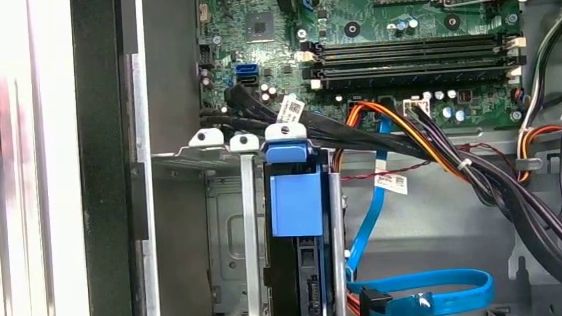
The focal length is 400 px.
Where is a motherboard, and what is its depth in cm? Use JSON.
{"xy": [334, 27], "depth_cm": 30.5}
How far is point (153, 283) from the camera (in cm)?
16.4
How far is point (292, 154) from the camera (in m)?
0.165
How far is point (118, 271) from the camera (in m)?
0.158
